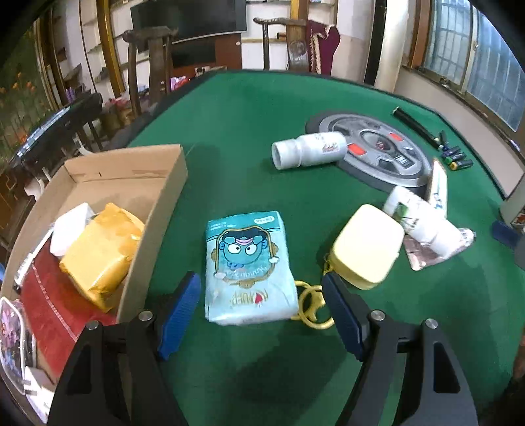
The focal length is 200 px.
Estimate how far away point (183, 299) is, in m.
0.086
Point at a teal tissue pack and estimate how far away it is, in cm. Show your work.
Location: (249, 262)
Endpoints: (205, 273), (289, 264)
Span in the image = sqrt((289 - 205)^2 + (273 - 264)^2) = 84 px
Real span: about 5.3 cm
Depth = focal length * real span / span in the image = 200 * 5.3 / 84 = 12.6 cm
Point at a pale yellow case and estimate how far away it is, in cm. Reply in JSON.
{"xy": [366, 242], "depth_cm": 13.1}
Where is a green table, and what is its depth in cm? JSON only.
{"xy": [262, 115], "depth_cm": 29.5}
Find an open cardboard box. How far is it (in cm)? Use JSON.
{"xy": [164, 210], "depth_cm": 14.2}
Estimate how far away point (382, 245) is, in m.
0.129
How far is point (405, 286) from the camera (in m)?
0.128
